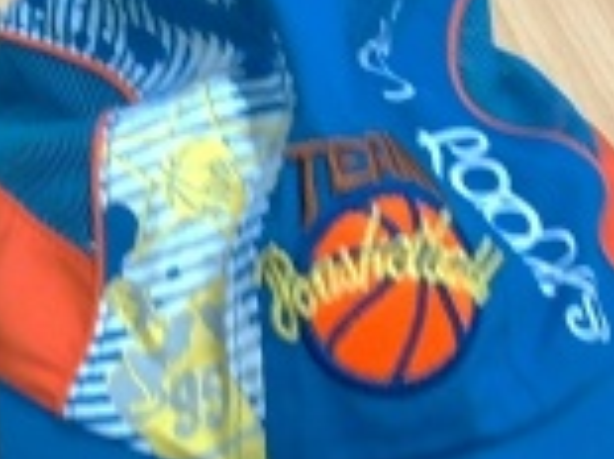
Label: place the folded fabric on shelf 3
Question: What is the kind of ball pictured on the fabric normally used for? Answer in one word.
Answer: Basketball

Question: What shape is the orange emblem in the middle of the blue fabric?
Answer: The orange emblem is round.

Question: Answer this for the image: the spot seen at (382, 310) closer to the camera than the spot at (402, 29)?
Answer: yes

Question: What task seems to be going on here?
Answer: It looks like the blue fabric item is being handled or folded on a surface, though the exact task isn't clear.

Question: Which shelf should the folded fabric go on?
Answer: Shelf 3

